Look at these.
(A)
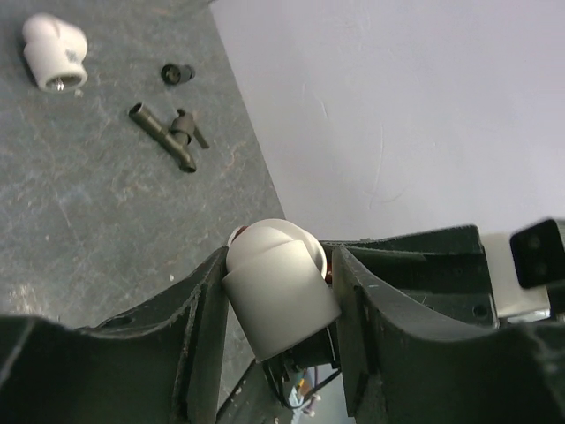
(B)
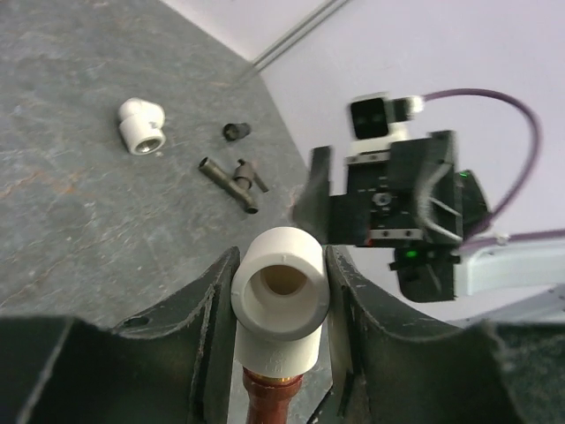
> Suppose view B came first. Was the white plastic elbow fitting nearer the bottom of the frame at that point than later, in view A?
no
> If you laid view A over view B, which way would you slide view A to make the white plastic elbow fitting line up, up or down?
up
